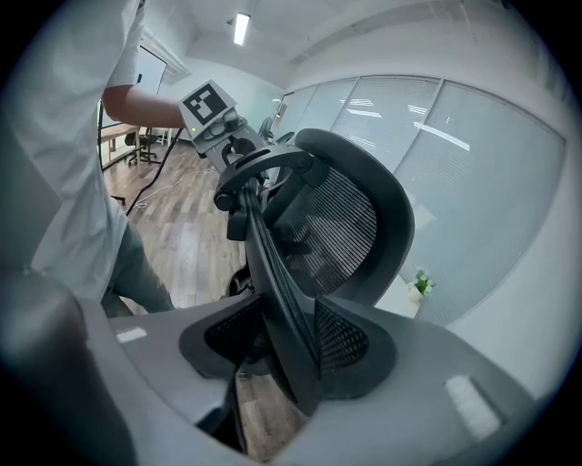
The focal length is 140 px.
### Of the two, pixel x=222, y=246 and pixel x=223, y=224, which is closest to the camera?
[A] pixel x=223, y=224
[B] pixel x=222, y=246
B

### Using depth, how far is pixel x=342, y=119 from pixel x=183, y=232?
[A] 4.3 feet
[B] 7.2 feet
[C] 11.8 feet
B

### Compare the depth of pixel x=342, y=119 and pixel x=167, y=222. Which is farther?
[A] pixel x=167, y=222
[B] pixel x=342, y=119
B

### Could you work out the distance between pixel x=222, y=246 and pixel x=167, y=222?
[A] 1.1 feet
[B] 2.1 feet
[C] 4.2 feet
B

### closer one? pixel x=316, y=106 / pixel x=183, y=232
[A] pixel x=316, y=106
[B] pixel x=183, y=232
B

